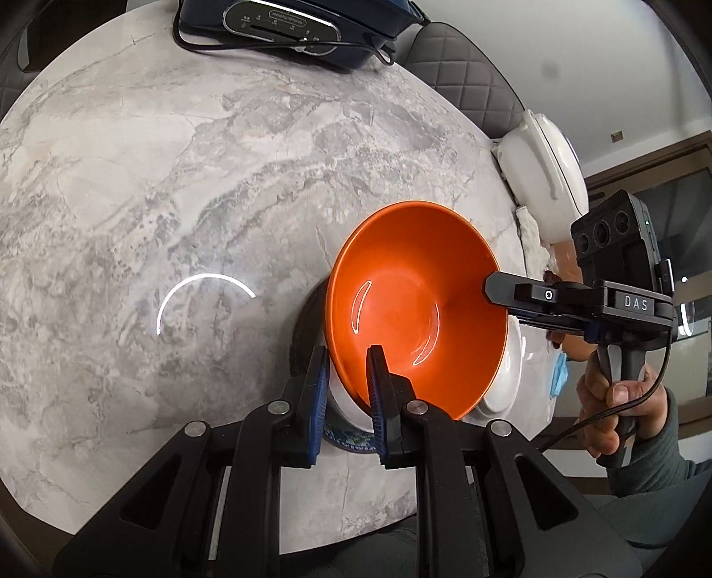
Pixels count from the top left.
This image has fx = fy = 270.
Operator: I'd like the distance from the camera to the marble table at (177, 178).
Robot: 0.183 metres
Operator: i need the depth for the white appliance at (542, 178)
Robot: 0.467 metres
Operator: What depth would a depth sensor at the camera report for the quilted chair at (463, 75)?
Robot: 0.639 metres
